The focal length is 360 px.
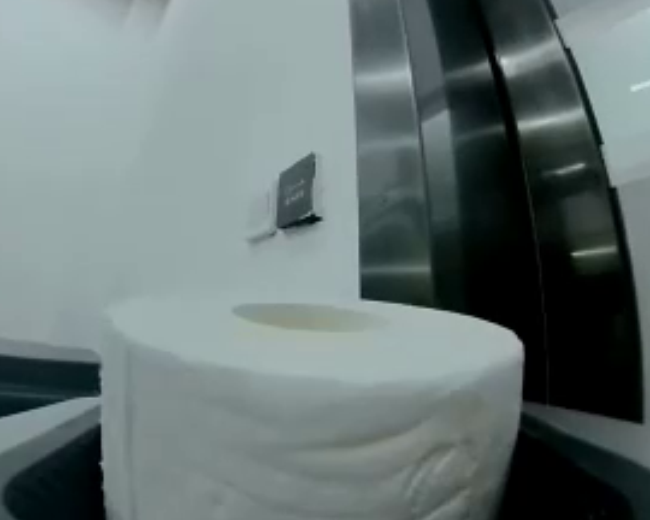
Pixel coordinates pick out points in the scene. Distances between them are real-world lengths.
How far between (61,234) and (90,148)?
2.674 ft

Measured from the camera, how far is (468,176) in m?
0.321

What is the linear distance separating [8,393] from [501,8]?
226.2 cm

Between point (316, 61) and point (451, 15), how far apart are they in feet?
0.676

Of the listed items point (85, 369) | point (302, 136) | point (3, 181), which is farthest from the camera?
point (3, 181)

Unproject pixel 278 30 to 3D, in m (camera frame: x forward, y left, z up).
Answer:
(0.623, 0.088, 0.450)

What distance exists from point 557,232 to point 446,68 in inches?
8.65

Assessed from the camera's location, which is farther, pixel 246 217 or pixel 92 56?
pixel 92 56

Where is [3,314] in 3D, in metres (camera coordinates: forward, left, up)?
(2.206, 2.460, -0.476)

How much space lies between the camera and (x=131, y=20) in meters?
3.022

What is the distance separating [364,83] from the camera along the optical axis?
0.343 m

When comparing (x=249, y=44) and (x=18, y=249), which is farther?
(x=18, y=249)

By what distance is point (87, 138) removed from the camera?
8.883ft

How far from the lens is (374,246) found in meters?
0.309

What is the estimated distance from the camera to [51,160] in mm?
2511

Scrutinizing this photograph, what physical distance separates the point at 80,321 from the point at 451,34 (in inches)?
116.32

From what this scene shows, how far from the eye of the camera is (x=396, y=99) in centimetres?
30.8

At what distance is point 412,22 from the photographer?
1.042ft

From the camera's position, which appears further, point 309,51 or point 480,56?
point 309,51

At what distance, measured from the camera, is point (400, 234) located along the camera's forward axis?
28.8 cm

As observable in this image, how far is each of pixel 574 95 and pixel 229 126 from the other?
0.641 metres

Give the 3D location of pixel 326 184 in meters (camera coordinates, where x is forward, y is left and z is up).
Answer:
(0.450, -0.002, 0.096)

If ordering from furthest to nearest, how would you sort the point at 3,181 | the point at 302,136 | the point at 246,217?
the point at 3,181 → the point at 246,217 → the point at 302,136
